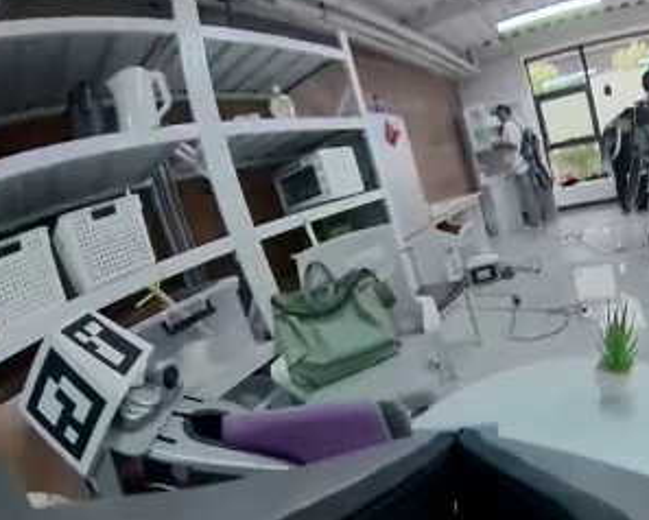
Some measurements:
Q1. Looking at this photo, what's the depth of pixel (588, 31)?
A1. Around 123.2 in.

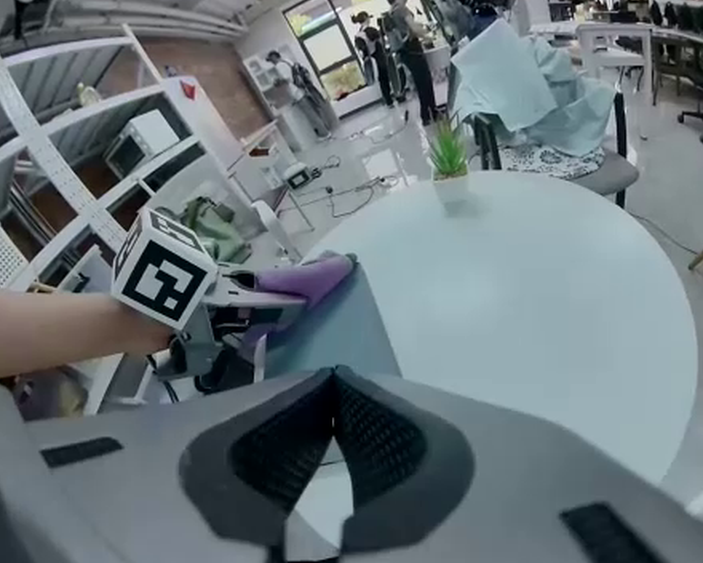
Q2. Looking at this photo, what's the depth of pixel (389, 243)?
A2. Around 13.5 in.

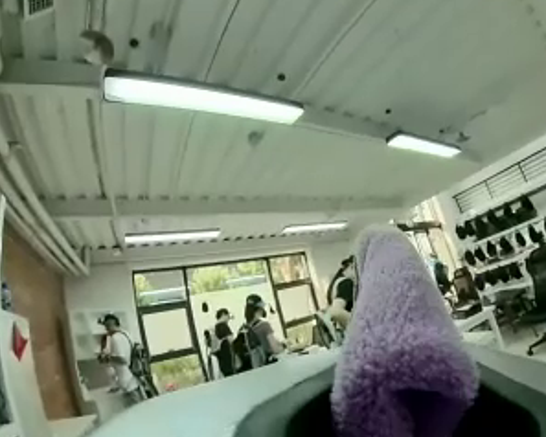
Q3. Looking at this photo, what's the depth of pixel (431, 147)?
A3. Around 105.8 in.

